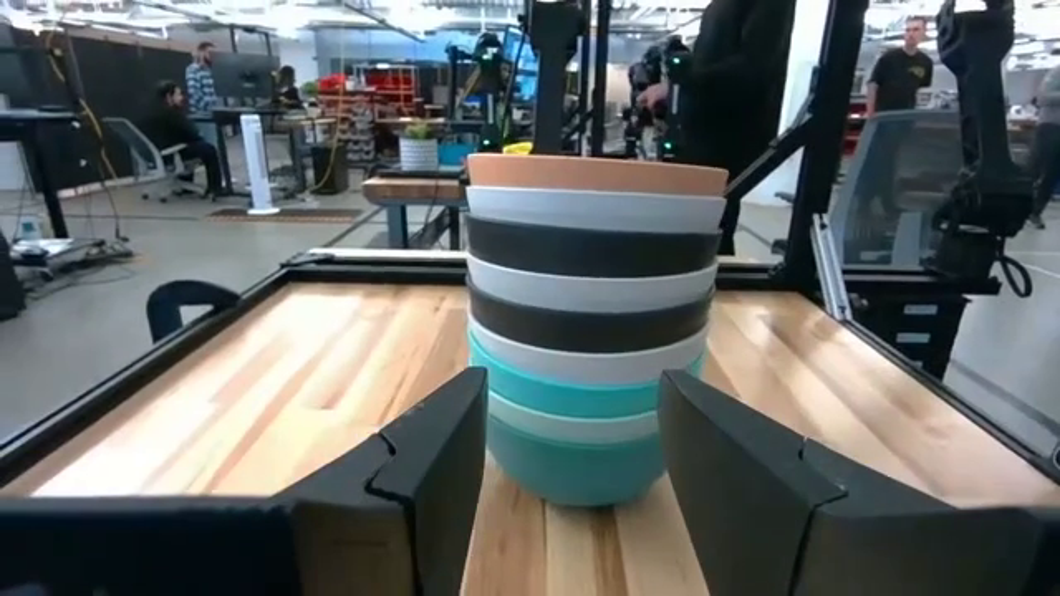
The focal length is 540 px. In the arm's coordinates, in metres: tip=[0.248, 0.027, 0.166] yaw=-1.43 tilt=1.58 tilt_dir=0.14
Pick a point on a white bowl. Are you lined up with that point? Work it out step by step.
White bowl: pixel (587, 209)
Going straight down, the gripper lands: below the image
Gap right in the image ≈ 0.013 m
Gap up in the image ≈ 0.144 m
Image right, in the arm's axes = (cos(yaw), sin(yaw)) = (cos(-1.43), sin(-1.43)) = (0.140, -0.990)
Image up, in the arm's axes = (-sin(yaw), cos(yaw)) = (0.990, 0.140)
Move = gap right × image right + gap up × image up = 0.013 × (0.140, -0.990) + 0.144 × (0.990, 0.140) = (0.144, 0.007) m
Target = tip + move = (0.248, 0.027) + (0.144, 0.007) = (0.392, 0.034) m
Length of the move = √(0.144² + 0.007²) = 0.144 m
Lined up (within 0.02 m)? 0.144 ≥ 0.02, so no
